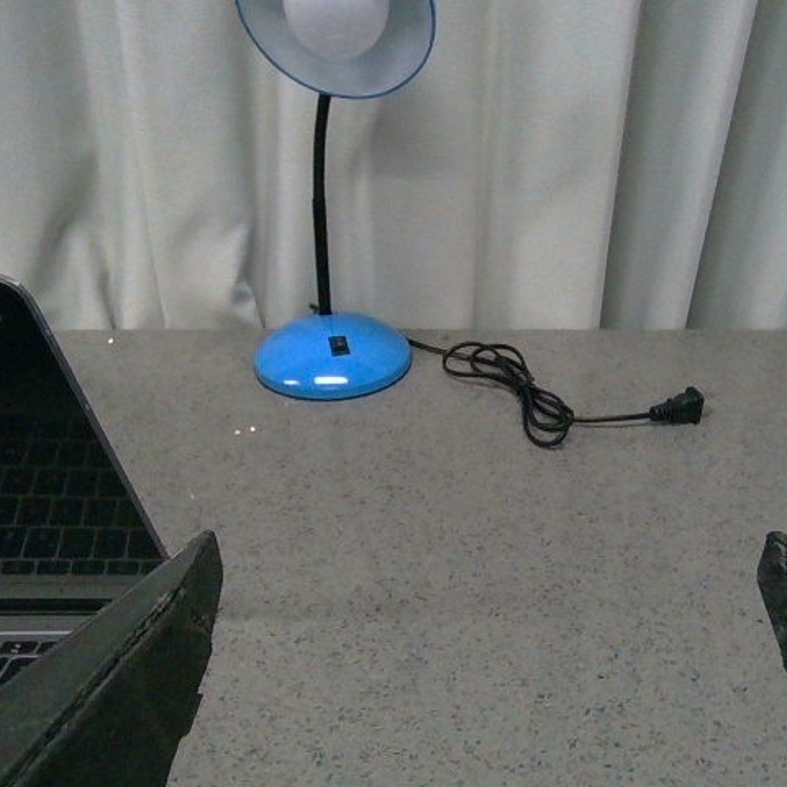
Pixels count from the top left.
Query: What left/right and up/down correction puts the blue desk lamp dead ahead of the jaws in cm?
Result: left 5.7 centimetres, up 5.9 centimetres
Query: If the gripper moves 15 centimetres in the direction it points, is it still short of the blue desk lamp, or not? (Y/N)
Result: Y
